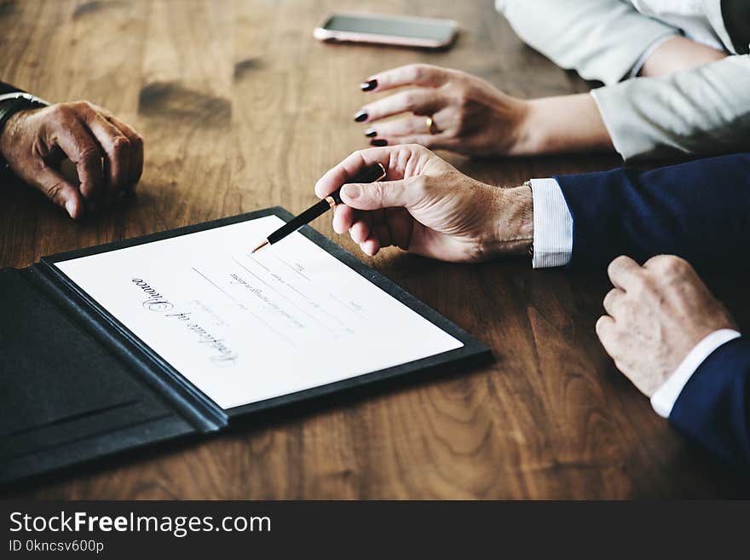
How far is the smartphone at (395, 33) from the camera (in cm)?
172.0
